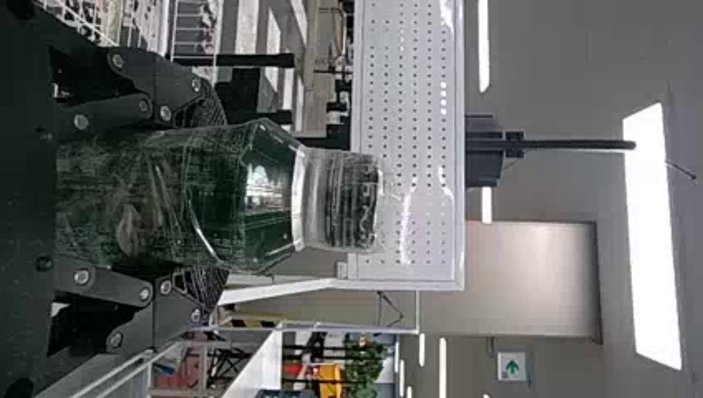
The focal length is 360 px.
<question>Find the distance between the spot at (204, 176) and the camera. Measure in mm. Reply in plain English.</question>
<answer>The z-distance from the camera to the spot at (204, 176) is 117mm.</answer>
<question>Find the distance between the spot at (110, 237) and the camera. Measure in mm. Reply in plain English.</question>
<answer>The z-distance from the camera to the spot at (110, 237) is 128mm.</answer>
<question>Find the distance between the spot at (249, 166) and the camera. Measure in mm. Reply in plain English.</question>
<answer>The z-distance from the camera to the spot at (249, 166) is 116mm.</answer>
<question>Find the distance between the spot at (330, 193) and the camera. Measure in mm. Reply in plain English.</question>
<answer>The z-distance from the camera to the spot at (330, 193) is 124mm.</answer>
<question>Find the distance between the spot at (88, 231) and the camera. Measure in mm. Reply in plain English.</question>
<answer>The z-distance from the camera to the spot at (88, 231) is 129mm.</answer>
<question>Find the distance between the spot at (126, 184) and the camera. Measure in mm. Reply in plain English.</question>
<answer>The z-distance from the camera to the spot at (126, 184) is 124mm.</answer>
